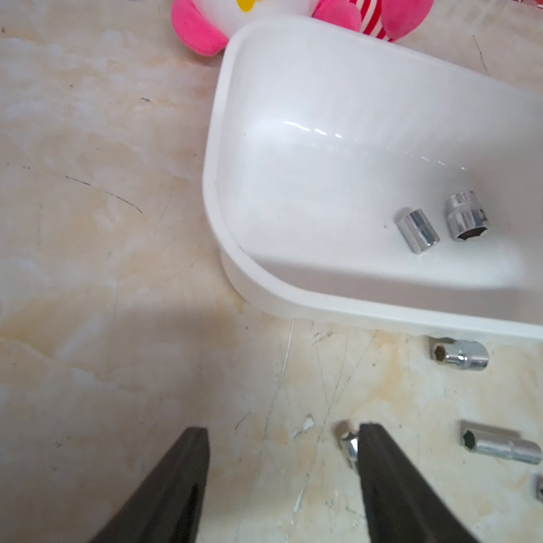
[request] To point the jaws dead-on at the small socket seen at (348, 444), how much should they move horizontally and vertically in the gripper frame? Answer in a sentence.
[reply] The in-plane displacement from the gripper axis to the small socket seen at (348, 444) amounts to 3.6 centimeters right and 6.4 centimeters down.
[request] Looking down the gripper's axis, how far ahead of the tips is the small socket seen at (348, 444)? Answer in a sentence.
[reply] The approach depth from the fingertips to the small socket seen at (348, 444) is about 4.4 centimeters.
